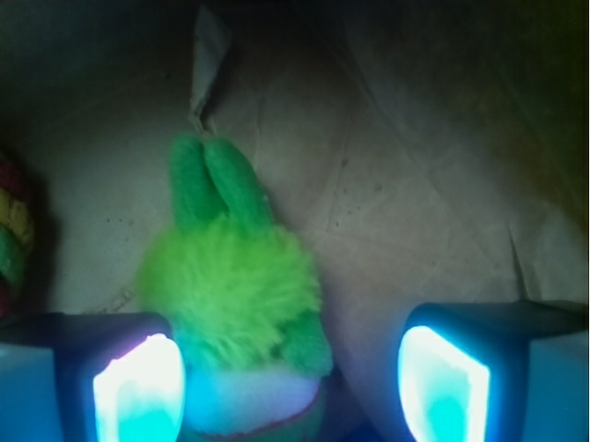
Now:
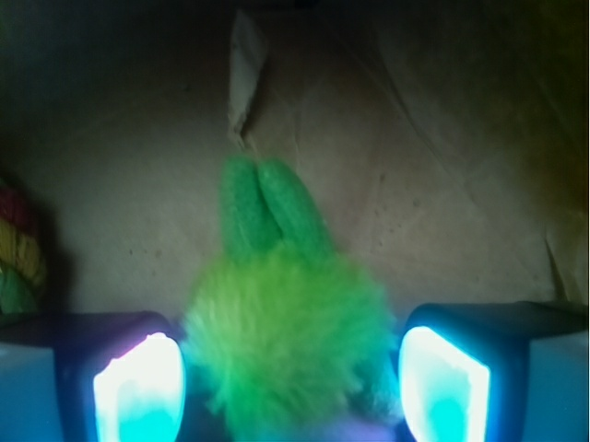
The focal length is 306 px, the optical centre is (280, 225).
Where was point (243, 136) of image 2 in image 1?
[203, 119]
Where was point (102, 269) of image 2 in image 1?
[83, 234]
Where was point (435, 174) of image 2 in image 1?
[399, 161]
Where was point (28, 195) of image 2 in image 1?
[26, 168]
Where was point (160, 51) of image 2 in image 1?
[145, 42]
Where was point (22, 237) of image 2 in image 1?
[14, 201]
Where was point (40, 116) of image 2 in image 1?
[39, 100]
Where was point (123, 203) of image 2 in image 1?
[104, 178]
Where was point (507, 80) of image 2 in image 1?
[469, 67]
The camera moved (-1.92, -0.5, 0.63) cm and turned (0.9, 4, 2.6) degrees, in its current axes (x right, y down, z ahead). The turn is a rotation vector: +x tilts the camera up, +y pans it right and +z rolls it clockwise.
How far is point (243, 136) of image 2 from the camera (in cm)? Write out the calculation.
In image 1: (203, 119)
Lens distortion: small
Without the rotation = (203, 119) rotated by (-0.9, -4, -2.6) degrees = (176, 126)
Shift in x = 176 - 243 = -67 px
Pixels from centre = 176 - 280 = -104 px
Depth = (focal length * move right - pixels from centre * move ahead) / shift = (306 * (-1.92) - (-104) * 0.63) / (-67) = (-587.52 - (-65.52)) / (-67) = -522 / (-67) = 7.8 cm
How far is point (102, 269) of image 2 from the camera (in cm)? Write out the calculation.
In image 1: (83, 234)
Lens distortion: too large to triangulate
Depth by eye: about 8.2 cm
